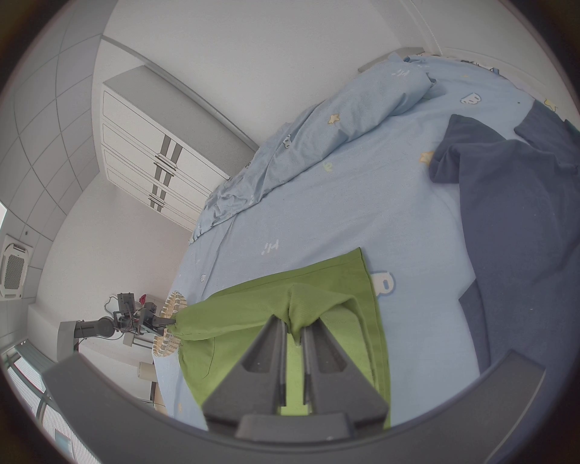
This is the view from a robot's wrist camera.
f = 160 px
(1) distance camera point (398, 269)
Round it.
Solution: That's 6 in.
(2) Distance, point (181, 195) to point (239, 218)? Round it.
Solution: Straight line: 55 in.
(3) Could you estimate how far point (175, 145) is from the camera? Round it.
Solution: Roughly 38 in.
(4) So how far away from us is point (181, 195) in this picture? Round it.
Solution: Close to 60 in.
(5) Is it the case that point (351, 258) is closer to the camera than point (424, 294)? Write 1 for yes and 0 for no.
Solution: 0
(6) Point (419, 298) nearer to the lens than point (239, 218)? Write 1 for yes and 0 for no.
Solution: 1
(7) If you stretched a string from point (175, 145) straight to point (351, 258), how long would it be? Round it.
Solution: Looks like 58 in.
